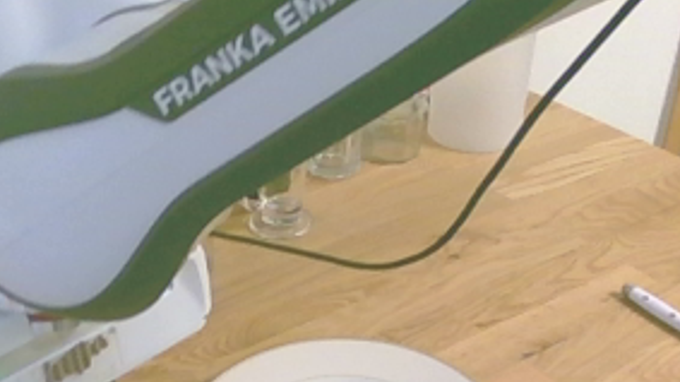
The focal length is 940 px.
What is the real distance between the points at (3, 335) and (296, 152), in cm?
23.7
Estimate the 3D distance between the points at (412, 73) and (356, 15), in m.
0.023
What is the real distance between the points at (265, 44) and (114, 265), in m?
0.094
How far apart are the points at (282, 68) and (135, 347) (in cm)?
29.2
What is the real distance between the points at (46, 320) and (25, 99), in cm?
18.9
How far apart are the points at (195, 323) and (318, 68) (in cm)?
31.2
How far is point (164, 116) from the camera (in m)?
0.300
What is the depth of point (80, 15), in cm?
40.1
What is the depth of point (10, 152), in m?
0.316
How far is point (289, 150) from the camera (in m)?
0.298
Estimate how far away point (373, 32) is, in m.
0.276
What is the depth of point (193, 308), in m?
0.575
